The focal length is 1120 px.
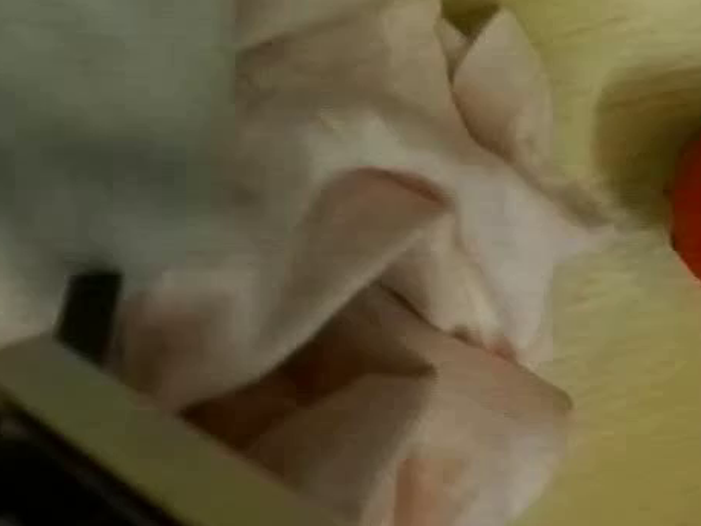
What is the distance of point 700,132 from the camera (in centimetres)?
27.4

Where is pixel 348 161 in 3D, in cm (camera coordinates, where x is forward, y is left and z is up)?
(19.1, 0.0, 1.7)

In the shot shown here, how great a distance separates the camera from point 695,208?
0.25m

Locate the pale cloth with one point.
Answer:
(90, 63)

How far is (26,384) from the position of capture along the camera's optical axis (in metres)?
0.11

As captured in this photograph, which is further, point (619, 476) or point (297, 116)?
point (619, 476)

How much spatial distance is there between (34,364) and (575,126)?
0.18 meters

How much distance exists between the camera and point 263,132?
0.579ft

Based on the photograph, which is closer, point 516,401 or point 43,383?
point 43,383

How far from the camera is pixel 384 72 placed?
0.21m

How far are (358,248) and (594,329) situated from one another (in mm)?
120

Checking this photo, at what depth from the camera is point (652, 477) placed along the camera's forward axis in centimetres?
31.7

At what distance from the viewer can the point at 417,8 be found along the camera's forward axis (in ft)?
0.71

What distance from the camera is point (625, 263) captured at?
0.939 feet

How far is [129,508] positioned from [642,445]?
0.770 feet

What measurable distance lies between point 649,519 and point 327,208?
0.17 meters

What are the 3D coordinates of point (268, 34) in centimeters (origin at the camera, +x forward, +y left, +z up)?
(18.5, 1.4, 3.8)

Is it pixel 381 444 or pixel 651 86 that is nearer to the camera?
pixel 381 444
